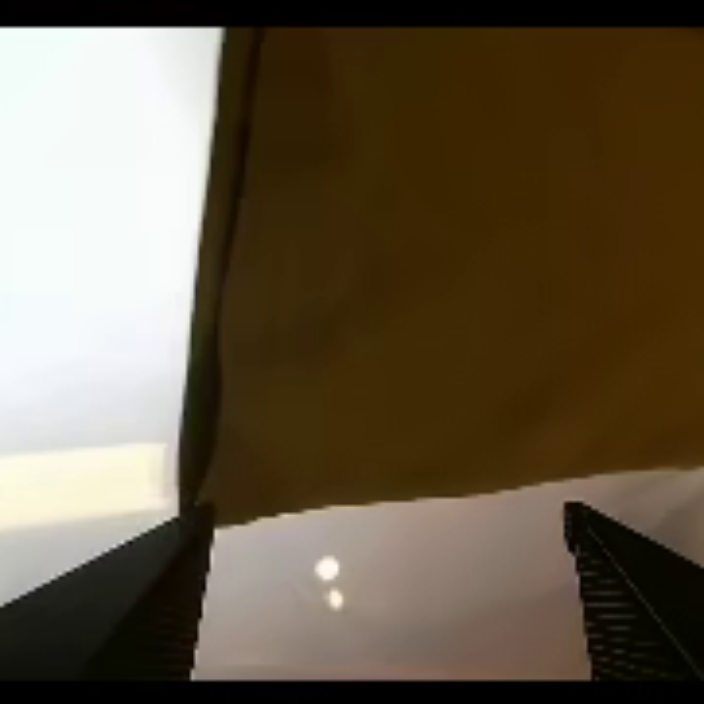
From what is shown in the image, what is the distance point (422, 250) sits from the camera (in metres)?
0.242

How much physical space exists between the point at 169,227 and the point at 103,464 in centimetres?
5.7

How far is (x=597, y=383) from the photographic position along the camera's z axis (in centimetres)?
28.9

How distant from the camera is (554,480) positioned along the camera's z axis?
295mm

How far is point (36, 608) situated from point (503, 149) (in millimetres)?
191

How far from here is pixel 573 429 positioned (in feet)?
0.944

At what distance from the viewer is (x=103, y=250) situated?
8.02 inches

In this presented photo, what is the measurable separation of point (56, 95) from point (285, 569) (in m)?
0.134

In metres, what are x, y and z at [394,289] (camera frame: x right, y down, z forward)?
(0.011, -0.016, 0.241)

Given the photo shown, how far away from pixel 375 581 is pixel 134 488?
3.28 inches

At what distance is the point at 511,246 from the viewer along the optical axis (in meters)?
0.258

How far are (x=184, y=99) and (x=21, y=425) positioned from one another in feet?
0.261

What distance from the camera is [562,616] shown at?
319 millimetres

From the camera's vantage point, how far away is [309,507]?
0.812 feet

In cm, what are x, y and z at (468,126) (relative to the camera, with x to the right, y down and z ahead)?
(2.9, -5.7, 23.6)

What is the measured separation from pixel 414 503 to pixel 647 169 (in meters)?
0.120

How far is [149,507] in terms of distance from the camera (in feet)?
0.742

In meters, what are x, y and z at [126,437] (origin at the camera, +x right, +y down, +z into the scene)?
(-0.053, 0.020, 0.218)

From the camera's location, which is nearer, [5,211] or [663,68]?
[5,211]
